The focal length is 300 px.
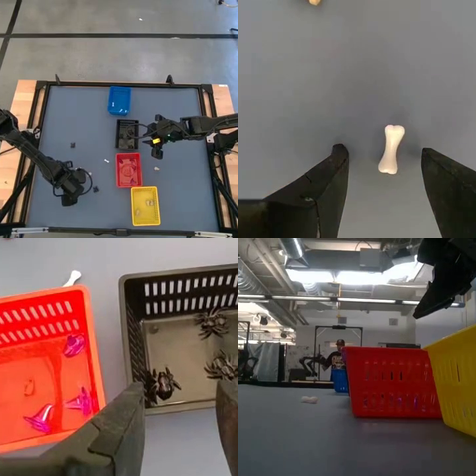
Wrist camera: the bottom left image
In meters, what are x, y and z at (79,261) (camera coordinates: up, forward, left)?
(0.098, 0.316, 0.040)

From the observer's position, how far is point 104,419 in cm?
7.7

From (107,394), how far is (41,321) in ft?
0.273

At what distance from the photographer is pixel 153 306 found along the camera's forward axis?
0.876ft

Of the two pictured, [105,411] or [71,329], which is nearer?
[105,411]

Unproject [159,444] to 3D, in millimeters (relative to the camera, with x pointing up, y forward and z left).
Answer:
(-70, 242, -33)

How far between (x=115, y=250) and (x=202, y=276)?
0.115 metres

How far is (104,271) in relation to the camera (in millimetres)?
309

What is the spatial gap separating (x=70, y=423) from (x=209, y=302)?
0.160 meters

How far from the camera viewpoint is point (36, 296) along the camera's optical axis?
0.238 m

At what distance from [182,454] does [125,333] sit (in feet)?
0.348

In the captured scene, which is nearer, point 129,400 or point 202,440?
point 129,400

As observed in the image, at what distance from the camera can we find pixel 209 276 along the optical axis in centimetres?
23.9

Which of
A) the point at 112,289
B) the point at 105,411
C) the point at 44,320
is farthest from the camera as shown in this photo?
the point at 112,289

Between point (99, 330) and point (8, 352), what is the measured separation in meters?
0.084

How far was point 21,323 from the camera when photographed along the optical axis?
10.31 inches

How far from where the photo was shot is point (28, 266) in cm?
32.0

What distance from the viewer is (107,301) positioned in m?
0.296

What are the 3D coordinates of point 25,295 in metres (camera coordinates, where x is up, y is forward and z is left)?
(0.047, 0.239, 0.071)

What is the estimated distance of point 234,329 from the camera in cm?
26.9

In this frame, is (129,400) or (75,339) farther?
(75,339)

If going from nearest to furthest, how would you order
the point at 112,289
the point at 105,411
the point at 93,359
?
the point at 105,411
the point at 93,359
the point at 112,289

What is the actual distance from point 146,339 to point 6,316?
0.388ft
